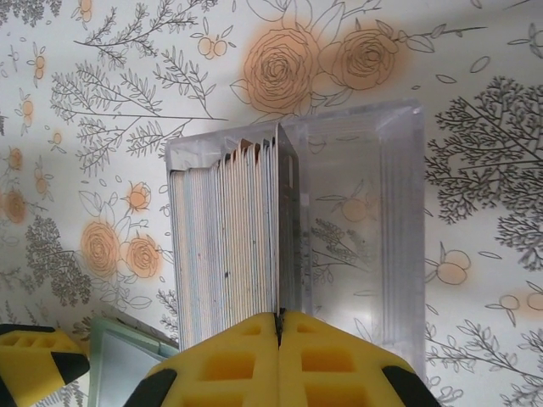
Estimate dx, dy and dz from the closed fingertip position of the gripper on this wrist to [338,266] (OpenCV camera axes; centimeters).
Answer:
(3.0, -0.5, 6.4)

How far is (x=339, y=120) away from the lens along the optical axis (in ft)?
0.499

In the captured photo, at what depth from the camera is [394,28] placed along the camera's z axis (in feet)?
0.456

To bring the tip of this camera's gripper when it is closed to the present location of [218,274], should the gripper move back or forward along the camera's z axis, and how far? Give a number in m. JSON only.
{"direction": "forward", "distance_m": 0.020}

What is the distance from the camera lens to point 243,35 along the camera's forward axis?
6.68 inches

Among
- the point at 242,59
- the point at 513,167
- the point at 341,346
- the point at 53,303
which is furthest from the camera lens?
the point at 53,303

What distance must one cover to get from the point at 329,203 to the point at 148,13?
157mm

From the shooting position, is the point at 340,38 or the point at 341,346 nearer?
the point at 341,346

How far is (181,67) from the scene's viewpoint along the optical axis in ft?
0.617

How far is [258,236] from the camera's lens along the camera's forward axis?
0.332ft

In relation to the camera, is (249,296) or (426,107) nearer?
(249,296)

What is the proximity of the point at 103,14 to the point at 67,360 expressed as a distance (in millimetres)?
234

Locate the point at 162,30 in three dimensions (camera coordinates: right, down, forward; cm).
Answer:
(-6.5, -10.1, 19.2)

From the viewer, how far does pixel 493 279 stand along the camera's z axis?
0.429 ft

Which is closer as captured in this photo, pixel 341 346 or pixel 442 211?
pixel 341 346

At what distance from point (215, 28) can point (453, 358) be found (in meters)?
0.196

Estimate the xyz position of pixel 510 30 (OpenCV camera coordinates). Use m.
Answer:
(0.088, -0.065, 0.122)

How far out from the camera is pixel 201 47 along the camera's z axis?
7.14 inches

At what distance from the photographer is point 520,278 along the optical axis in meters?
0.127

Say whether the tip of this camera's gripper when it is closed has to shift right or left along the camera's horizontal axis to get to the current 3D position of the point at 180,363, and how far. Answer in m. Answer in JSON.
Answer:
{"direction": "left", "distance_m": 0.020}

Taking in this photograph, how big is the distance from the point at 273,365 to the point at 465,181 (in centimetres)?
11.1

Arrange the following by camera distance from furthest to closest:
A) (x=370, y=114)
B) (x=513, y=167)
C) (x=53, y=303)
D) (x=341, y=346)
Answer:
1. (x=53, y=303)
2. (x=370, y=114)
3. (x=513, y=167)
4. (x=341, y=346)

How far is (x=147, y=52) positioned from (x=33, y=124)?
0.126 metres

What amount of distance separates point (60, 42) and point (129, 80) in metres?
0.075

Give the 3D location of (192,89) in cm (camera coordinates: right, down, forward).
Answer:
(-4.6, -6.4, 18.6)

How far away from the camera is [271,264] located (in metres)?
0.100

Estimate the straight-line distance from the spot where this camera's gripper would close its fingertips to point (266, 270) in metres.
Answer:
0.017
